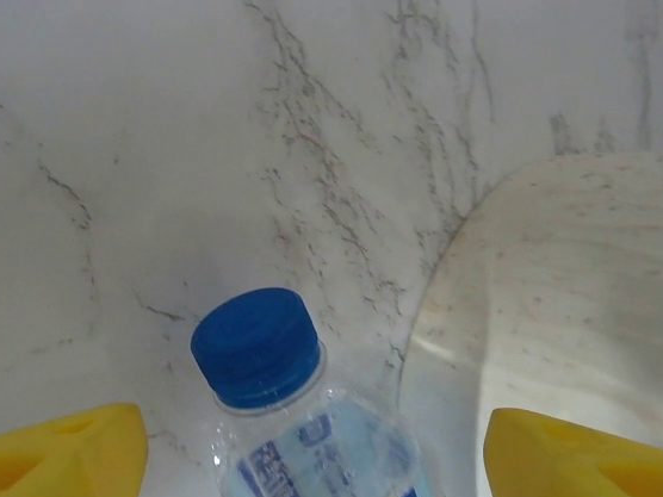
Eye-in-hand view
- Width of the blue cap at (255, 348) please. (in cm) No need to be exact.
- About 3 cm
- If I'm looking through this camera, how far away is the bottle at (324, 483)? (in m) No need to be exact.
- About 0.13 m
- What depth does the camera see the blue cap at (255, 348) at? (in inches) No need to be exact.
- About 5 in
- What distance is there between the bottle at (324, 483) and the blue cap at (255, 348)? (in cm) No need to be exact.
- About 5 cm
